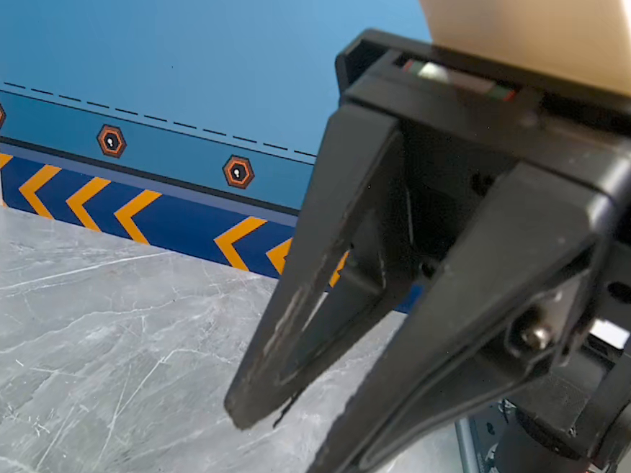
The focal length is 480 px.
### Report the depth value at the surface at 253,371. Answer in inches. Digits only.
4.5

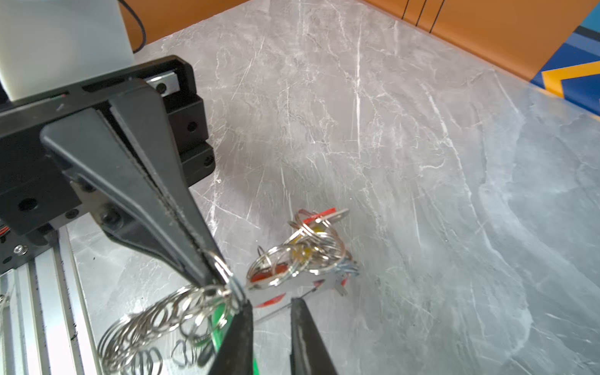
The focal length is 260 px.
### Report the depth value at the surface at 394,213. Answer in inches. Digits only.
13.6

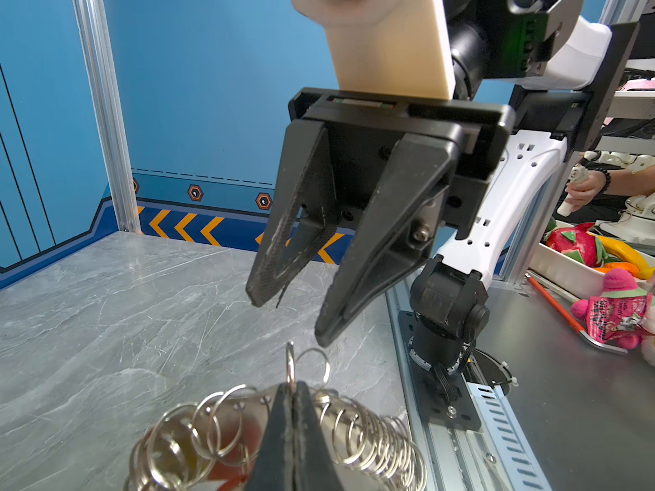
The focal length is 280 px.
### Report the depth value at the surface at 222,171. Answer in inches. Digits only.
27.0

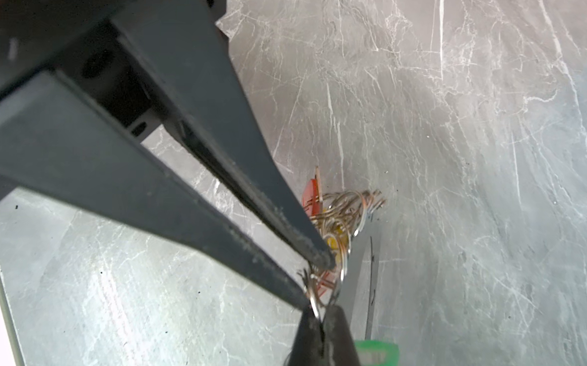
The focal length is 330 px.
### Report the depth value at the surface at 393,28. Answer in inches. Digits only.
13.0

